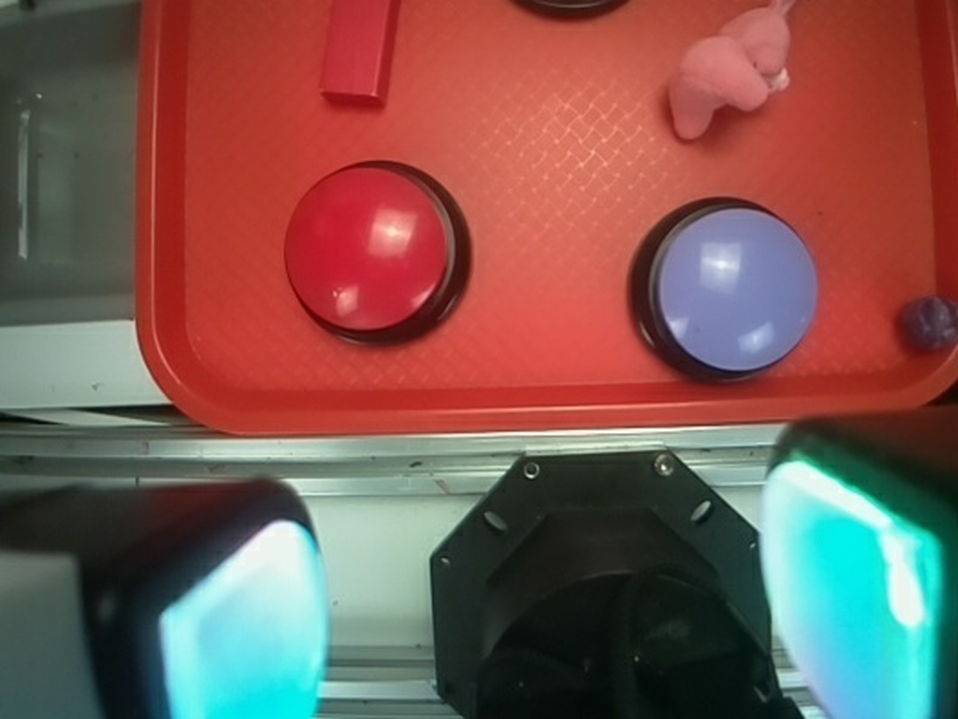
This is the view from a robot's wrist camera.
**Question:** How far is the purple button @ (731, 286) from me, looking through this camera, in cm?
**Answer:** 25.5 centimeters

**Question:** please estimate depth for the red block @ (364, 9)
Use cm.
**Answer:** 28.1 centimeters

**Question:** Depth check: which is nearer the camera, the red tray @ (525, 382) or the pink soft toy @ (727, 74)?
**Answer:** The pink soft toy

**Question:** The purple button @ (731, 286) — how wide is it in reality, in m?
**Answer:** 0.074 meters

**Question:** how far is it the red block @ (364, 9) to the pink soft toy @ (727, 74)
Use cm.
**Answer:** 17.3 centimeters

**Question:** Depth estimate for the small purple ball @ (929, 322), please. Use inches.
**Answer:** 10.8 inches

